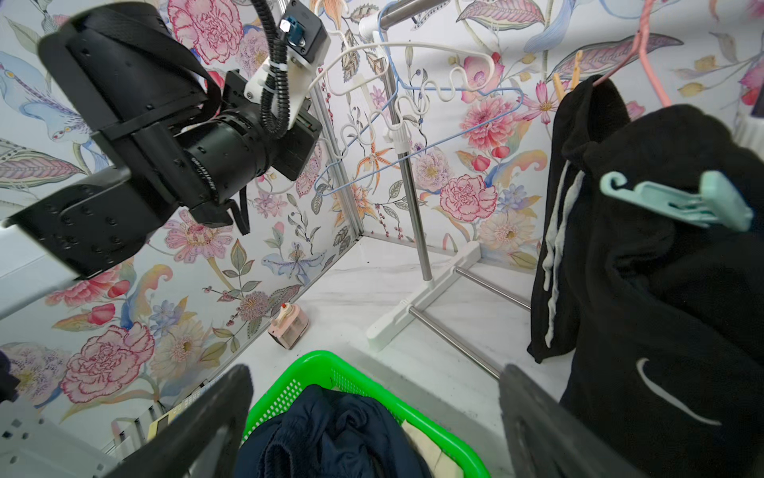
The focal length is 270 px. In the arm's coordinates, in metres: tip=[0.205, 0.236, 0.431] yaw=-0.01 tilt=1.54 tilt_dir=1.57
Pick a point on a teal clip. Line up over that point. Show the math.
Teal clip: pixel (677, 198)
Spot straight below the gripper: below the picture
Offset right in the picture ≈ 0.171 m
Offset up in the picture ≈ 0.082 m
Picture right, in the arm's axes = (cos(yaw), sin(yaw)) = (cos(-0.01), sin(-0.01)) = (1.000, -0.010)
Picture up, in the arm's axes = (-sin(yaw), cos(yaw)) = (0.010, 1.000)
Move = offset right × picture right + offset up × picture up = 0.171 × (1.000, -0.010) + 0.082 × (0.010, 1.000) = (0.172, 0.080) m
New position = tip + move = (0.205, 0.236) + (0.172, 0.080) = (0.377, 0.316) m
Length of the move = √(0.172² + 0.080²) = 0.190 m
Lined up already (within 0.02 m)? 0.190 ≥ 0.02, so no
